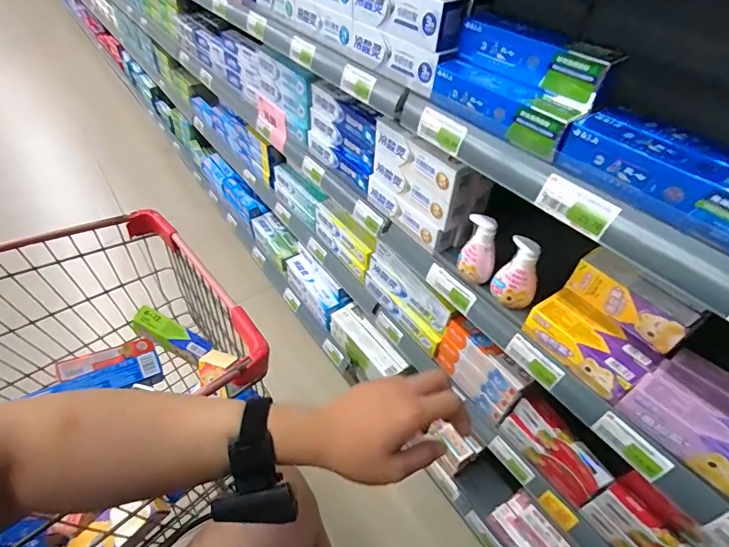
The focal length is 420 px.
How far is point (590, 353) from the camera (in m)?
0.541
